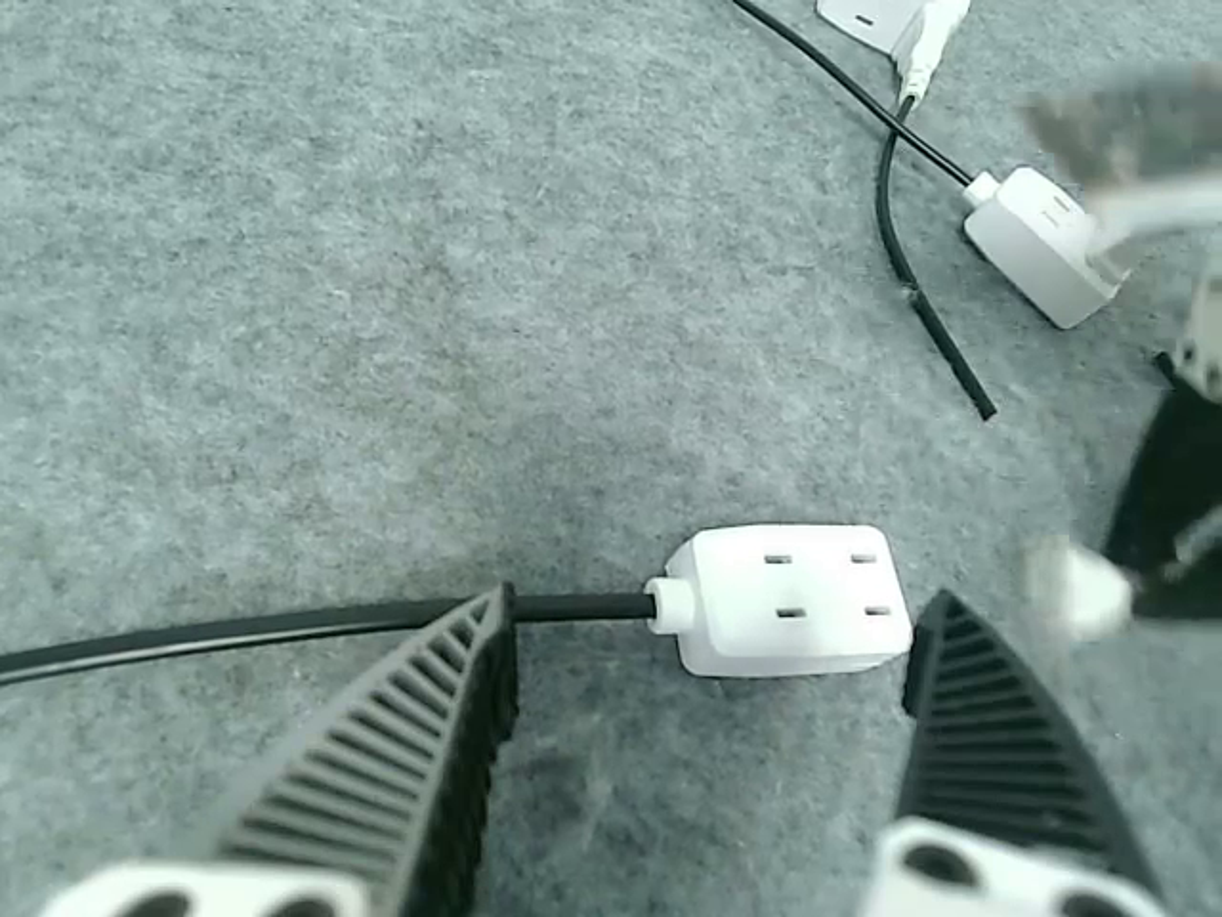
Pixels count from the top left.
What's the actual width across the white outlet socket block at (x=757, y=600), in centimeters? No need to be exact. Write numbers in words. three centimetres
